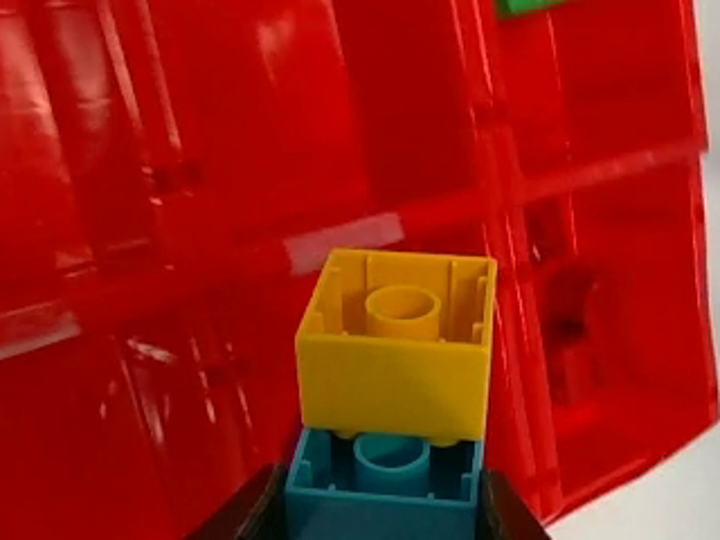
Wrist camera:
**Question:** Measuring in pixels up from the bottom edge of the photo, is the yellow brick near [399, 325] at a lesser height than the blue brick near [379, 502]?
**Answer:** No

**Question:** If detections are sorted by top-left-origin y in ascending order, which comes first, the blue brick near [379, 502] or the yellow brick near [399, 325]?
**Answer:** The yellow brick

